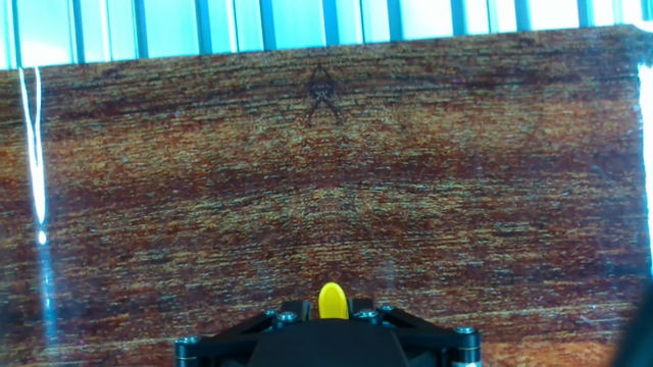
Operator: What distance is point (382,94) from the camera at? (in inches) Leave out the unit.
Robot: 11.1
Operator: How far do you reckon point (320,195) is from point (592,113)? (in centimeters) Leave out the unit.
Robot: 17.4
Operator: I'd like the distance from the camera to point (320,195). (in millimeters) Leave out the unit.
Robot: 282
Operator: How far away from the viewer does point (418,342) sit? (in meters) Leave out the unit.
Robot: 0.127
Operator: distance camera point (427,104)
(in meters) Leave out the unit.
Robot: 0.283
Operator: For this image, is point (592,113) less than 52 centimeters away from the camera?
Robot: Yep
